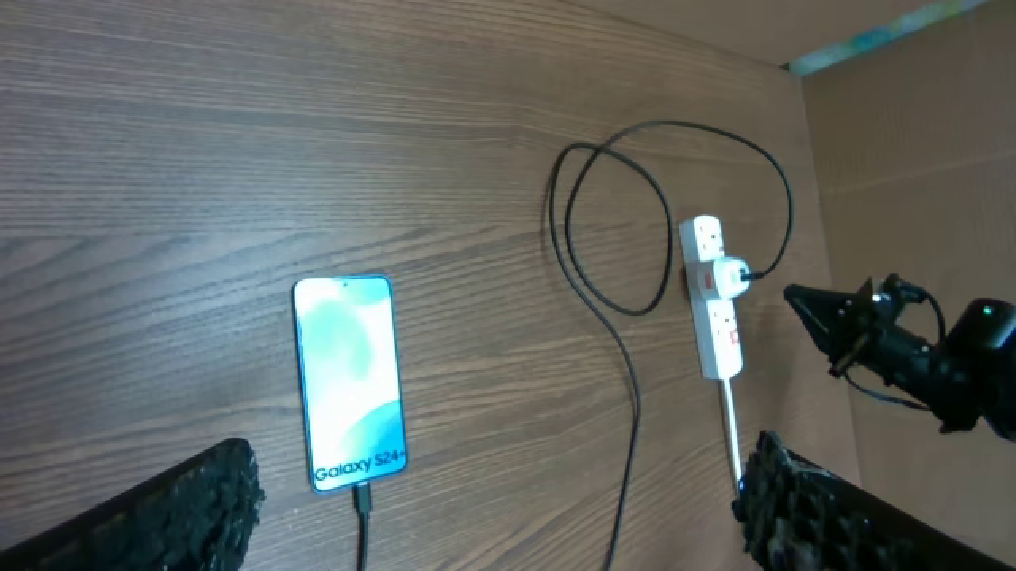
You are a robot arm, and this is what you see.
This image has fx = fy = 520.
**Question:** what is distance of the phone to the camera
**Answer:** roughly 39.4 cm

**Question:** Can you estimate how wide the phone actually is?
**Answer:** roughly 7.4 cm

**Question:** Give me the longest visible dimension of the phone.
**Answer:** roughly 15.5 cm

